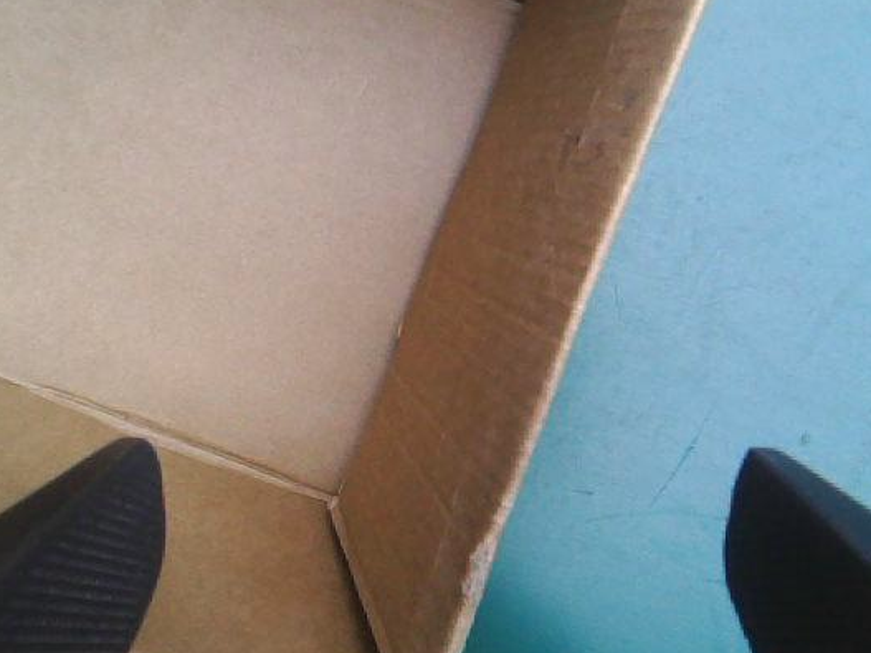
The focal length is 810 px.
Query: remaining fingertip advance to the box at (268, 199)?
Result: 158 millimeters.
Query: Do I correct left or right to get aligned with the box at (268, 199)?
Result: left
